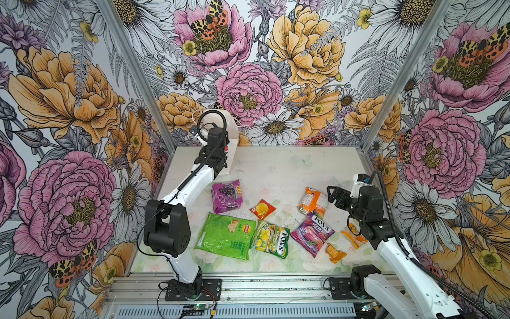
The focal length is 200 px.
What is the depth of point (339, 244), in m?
0.871
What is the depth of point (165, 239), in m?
0.471
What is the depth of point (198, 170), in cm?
58.5
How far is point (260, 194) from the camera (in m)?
1.022
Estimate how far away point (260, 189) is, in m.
1.031
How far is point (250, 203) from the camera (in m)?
0.985
